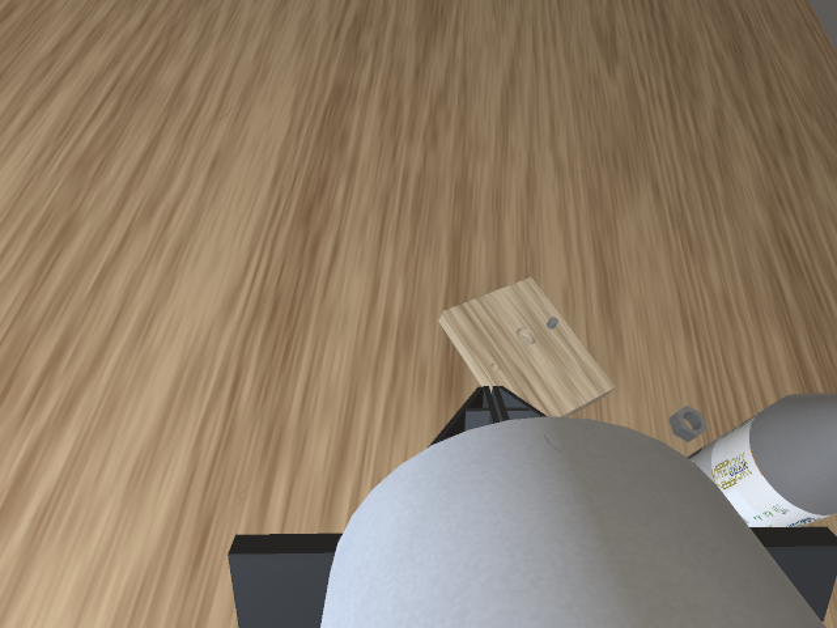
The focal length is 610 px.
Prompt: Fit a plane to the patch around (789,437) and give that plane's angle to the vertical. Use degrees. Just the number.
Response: 26

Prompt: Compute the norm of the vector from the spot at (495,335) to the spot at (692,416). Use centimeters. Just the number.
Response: 14.3

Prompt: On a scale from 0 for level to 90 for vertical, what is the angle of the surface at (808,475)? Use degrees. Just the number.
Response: 65

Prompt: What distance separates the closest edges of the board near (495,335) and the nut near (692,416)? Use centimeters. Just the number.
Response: 4.4

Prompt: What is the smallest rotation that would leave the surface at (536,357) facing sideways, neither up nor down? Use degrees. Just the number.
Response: 90

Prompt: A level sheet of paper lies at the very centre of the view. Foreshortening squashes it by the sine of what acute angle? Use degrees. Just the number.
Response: 54

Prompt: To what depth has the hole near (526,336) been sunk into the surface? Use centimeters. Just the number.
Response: 0.9

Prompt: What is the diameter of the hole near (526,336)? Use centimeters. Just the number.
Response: 1.4

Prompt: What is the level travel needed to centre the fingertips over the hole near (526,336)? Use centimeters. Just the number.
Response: 16.5

